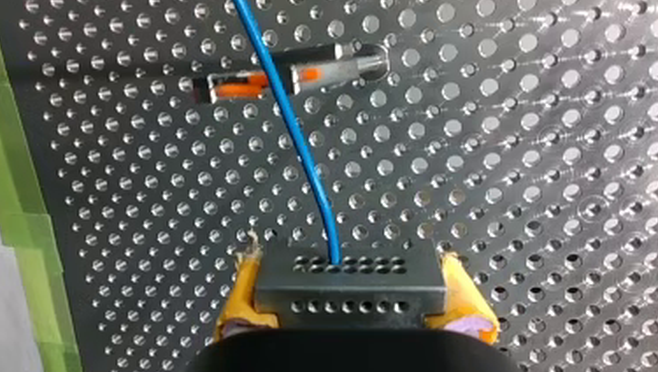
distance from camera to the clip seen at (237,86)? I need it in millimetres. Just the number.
149

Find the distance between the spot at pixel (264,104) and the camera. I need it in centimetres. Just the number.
32.0

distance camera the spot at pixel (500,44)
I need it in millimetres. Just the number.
274

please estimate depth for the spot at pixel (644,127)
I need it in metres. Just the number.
0.265

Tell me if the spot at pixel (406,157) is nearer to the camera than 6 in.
no

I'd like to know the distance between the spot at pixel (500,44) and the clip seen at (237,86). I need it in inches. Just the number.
6.9

